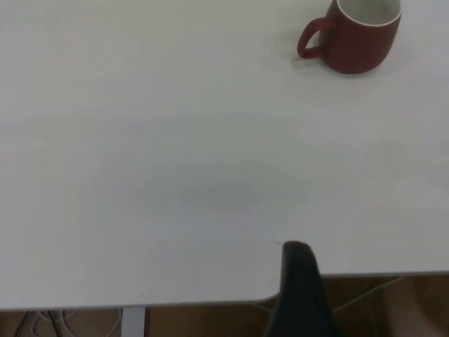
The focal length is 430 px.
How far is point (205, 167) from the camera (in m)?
0.514
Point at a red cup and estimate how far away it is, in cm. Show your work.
Position in the image: (358, 36)
Edges: (300, 37), (395, 37)
Apparent span = 395 - 300 = 95 px
True span ≈ 11.1 cm
Distance = focal length × true span / apparent span = 430 × 11.1 / 95 = 50.2 cm
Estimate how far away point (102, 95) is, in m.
0.555
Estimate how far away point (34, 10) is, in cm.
61.4
